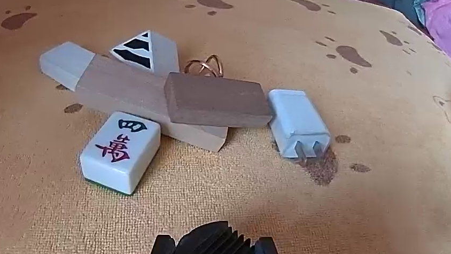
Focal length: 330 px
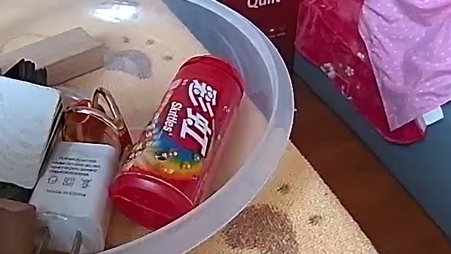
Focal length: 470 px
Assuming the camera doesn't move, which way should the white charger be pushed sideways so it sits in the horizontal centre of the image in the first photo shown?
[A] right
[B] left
B
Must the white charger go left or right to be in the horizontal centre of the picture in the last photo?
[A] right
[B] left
A
